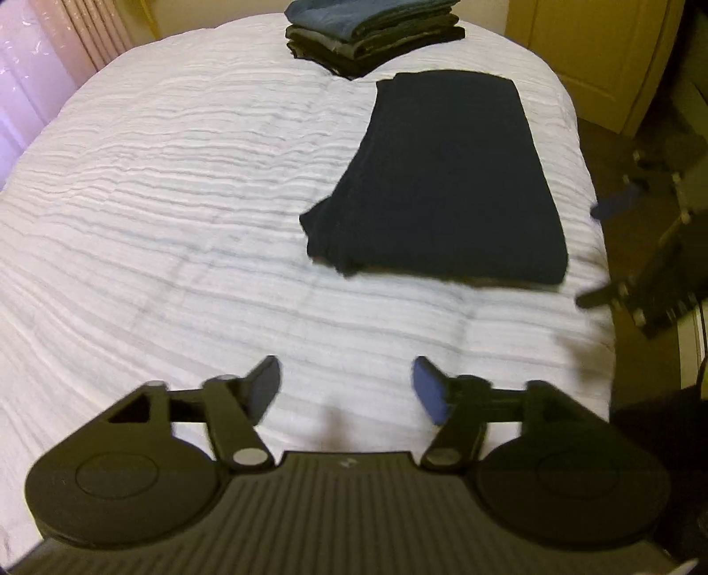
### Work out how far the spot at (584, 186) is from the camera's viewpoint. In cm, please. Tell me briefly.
The distance from the camera to the spot at (584, 186) is 33.2 centimeters.

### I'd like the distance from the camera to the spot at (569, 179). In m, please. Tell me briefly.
Relative to the camera, the spot at (569, 179) sits at a depth of 0.335 meters.

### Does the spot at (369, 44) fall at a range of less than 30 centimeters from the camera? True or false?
false

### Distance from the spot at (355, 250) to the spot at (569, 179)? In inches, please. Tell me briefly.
From the spot at (569, 179) to the spot at (355, 250) it is 11.7 inches.

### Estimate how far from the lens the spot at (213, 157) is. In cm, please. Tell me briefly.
In camera coordinates, the spot at (213, 157) has a depth of 40.9 centimeters.

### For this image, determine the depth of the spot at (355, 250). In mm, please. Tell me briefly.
The estimated depth of the spot at (355, 250) from the camera is 283 millimeters.

